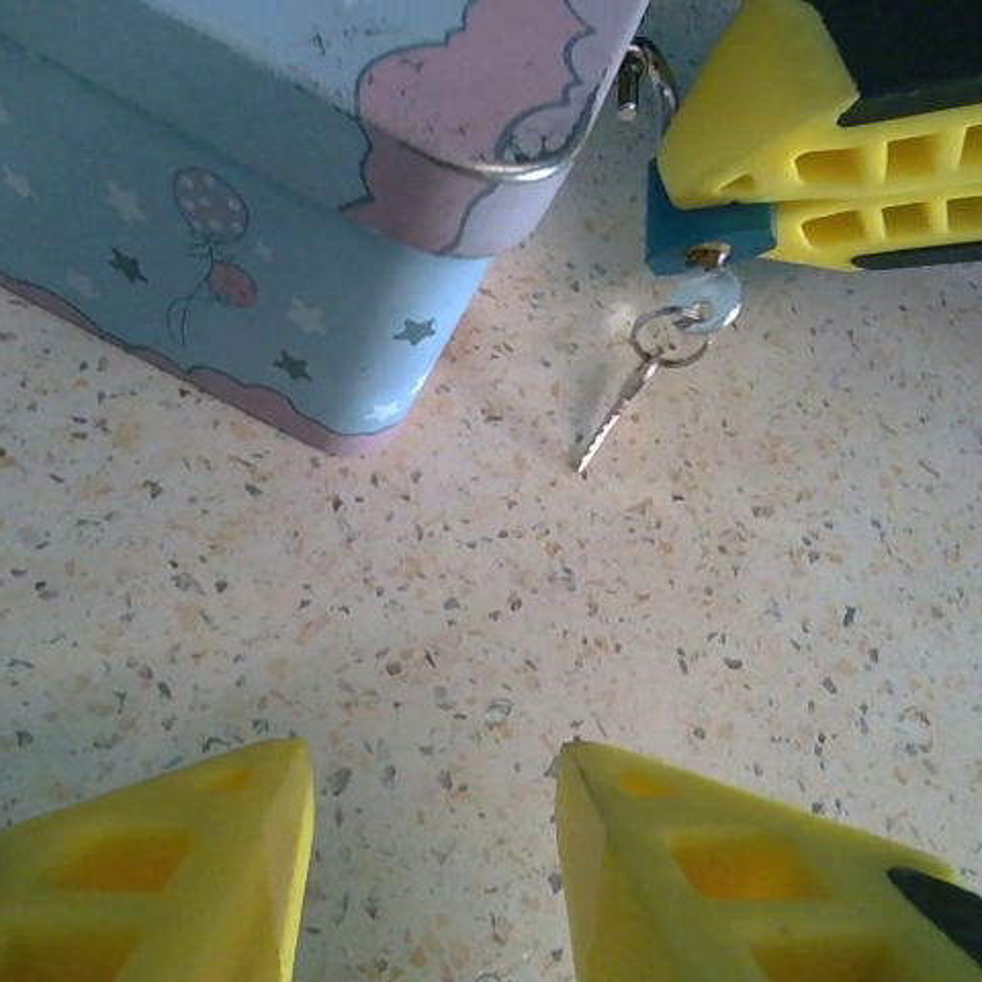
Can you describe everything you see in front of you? A light blue and pink tin decorated with stars and balloons sits on a pale speckled surface at the upper left. To its right, another yellow gripper holds a blue padlock with its shackle open and keys hanging from it. My own two yellow fingers are spread apart at the bottom of the view.
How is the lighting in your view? Fairly dim and uneven, with soft shadows.
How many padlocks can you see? I can see one padlock.
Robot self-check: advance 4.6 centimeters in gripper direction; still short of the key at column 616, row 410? yes
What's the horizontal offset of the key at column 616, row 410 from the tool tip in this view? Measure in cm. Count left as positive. -4.0
